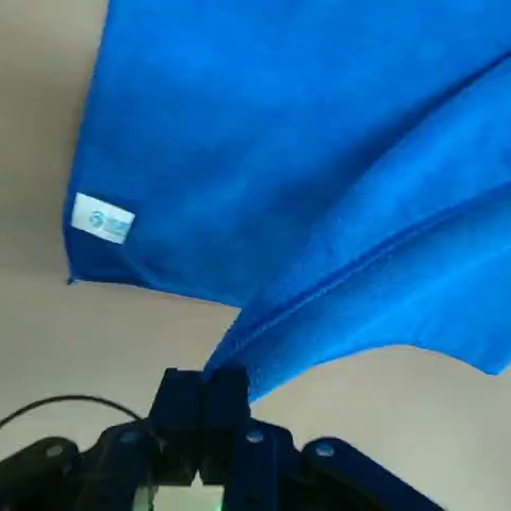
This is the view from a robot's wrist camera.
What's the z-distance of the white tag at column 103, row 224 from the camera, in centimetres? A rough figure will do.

~25 centimetres.

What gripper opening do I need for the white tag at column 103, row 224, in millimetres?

~21 millimetres.

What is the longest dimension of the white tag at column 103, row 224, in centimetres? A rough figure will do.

~3 centimetres.

